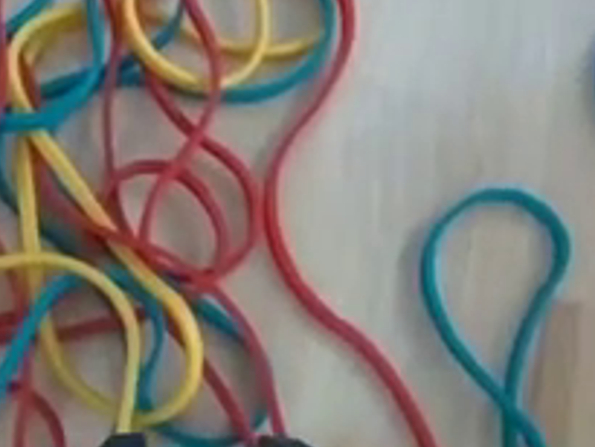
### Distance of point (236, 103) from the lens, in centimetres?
20.1

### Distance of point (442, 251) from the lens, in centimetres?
20.2

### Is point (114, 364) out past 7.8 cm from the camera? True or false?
True.

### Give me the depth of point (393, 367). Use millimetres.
188

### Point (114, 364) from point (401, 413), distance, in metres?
0.056

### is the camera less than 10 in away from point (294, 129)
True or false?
True.

